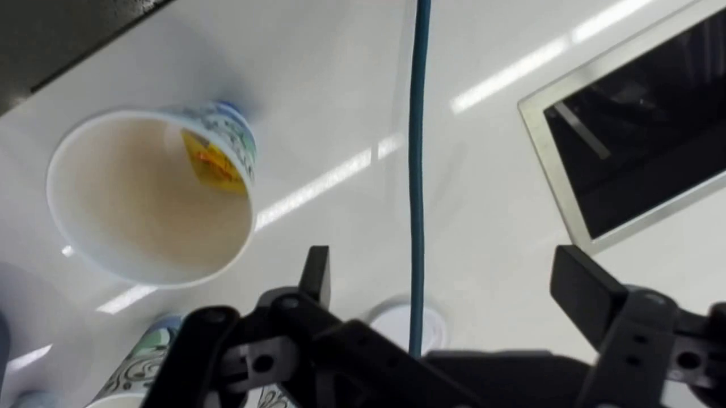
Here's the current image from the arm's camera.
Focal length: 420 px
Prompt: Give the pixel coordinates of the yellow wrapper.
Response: [212, 164]

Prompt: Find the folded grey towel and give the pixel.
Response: Not in the image

